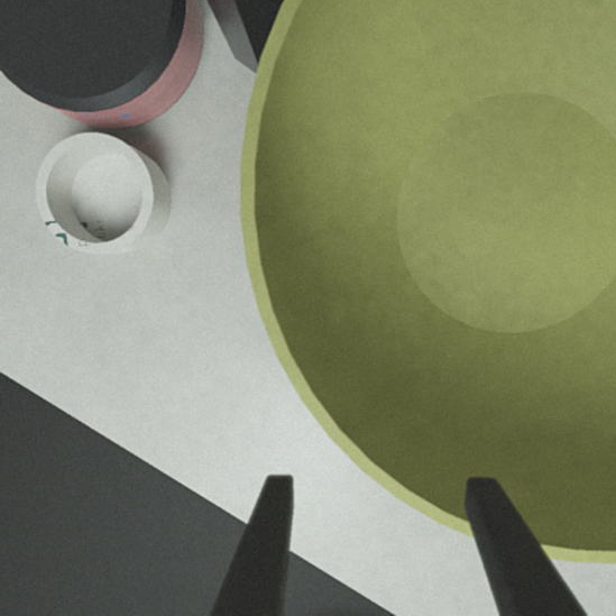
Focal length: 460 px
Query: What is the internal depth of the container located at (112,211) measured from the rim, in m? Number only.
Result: 0.02
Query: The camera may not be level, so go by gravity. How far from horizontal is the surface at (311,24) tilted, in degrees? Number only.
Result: 80
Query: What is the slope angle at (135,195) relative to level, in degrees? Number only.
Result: 0
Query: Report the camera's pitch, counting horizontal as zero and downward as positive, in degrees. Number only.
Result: 82
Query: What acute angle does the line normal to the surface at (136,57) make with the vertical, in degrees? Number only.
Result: 0
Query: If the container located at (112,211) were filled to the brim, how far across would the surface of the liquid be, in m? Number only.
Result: 0.04
